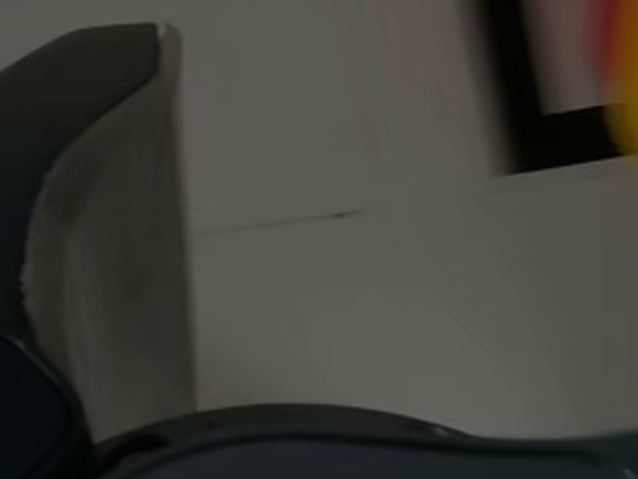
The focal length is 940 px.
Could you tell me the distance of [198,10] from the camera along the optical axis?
0.955 ft

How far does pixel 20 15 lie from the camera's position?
297 millimetres

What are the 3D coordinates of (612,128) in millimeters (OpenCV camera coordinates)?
(88, -35, 300)

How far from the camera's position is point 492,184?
1.028 ft

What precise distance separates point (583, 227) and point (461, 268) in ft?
0.135

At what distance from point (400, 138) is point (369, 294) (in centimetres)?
6.1

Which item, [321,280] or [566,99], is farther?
[321,280]

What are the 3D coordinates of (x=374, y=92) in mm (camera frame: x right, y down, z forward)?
(17, -47, 300)

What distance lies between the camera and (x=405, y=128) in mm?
306

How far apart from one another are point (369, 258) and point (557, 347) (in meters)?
0.070

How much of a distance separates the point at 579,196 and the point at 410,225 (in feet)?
0.175

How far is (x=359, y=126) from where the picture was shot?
0.307 meters

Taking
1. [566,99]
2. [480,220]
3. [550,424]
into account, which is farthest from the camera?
[550,424]

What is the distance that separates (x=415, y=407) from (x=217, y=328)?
0.254 ft

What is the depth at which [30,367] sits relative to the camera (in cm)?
7.0

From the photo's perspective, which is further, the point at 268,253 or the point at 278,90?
the point at 268,253

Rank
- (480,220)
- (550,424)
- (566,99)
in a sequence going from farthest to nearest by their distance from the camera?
1. (550,424)
2. (480,220)
3. (566,99)

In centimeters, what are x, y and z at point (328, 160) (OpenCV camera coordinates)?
(0.3, -2.7, 31.4)

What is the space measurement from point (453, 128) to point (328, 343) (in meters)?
0.095

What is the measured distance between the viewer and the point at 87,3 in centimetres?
29.3

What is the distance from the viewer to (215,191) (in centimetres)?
32.5

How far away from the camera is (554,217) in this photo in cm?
31.7
